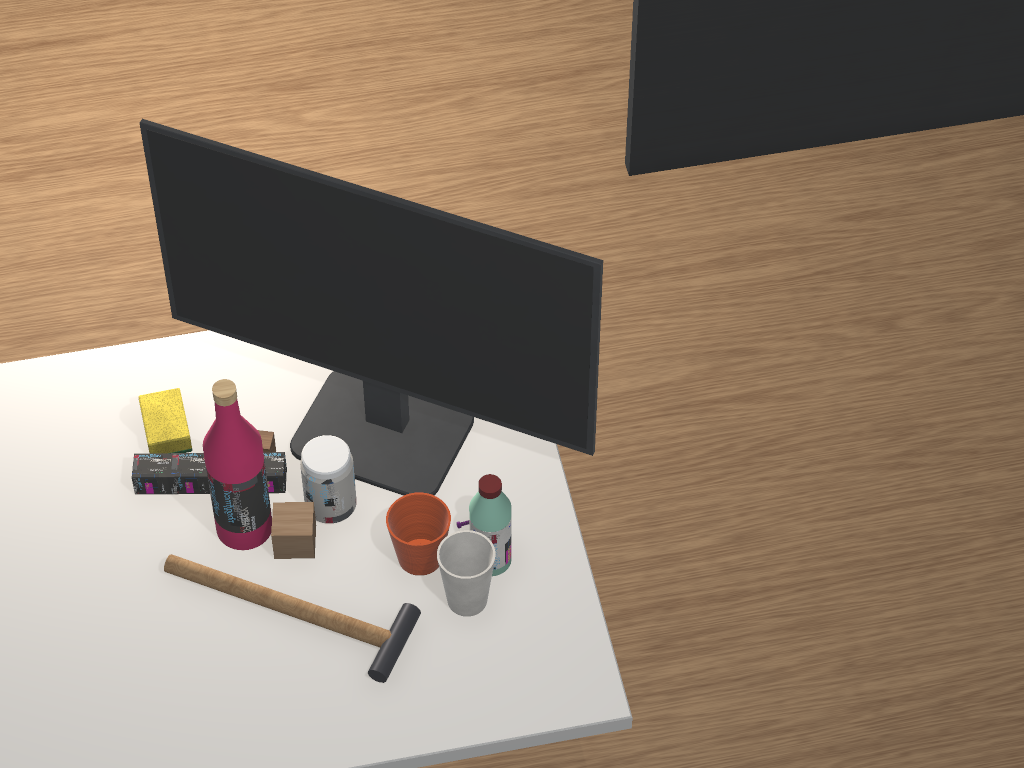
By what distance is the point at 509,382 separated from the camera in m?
3.198

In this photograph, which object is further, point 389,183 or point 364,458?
point 389,183

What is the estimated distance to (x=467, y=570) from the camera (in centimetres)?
323.8

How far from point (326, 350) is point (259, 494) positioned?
22.3 cm

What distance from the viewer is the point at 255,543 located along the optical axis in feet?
10.791

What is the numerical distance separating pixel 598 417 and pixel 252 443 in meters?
1.170

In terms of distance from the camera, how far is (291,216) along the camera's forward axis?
3115 mm

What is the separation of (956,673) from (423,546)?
3.635 feet

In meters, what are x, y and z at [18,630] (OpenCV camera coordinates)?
(-0.643, 0.321, 3.216)

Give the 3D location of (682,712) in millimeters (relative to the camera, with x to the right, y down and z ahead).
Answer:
(266, 513, 3858)

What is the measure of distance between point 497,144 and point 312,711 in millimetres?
1726

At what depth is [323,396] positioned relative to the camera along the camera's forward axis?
11.295 ft

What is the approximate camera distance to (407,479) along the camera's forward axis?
3.354 metres

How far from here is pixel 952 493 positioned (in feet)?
13.513

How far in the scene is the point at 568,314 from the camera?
9.985 feet

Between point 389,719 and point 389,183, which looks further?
point 389,183
